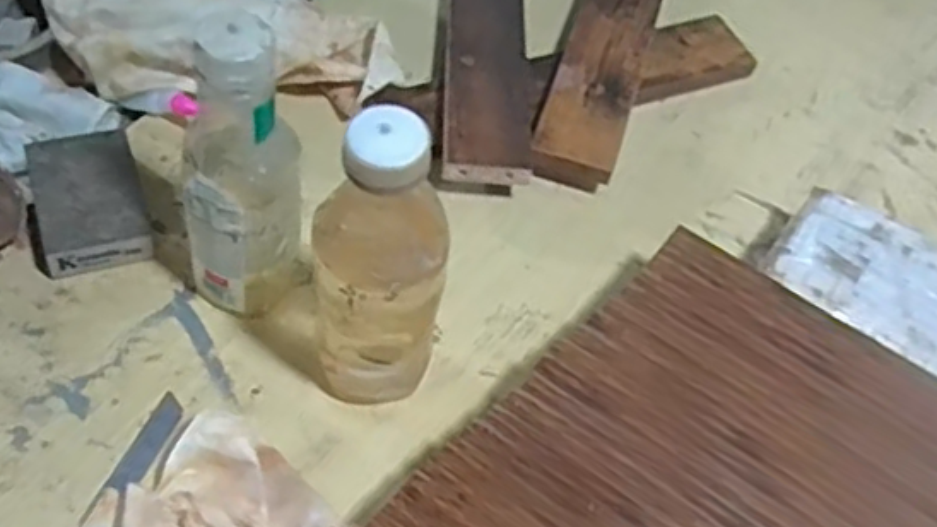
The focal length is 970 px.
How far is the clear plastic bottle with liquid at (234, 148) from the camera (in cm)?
54.8
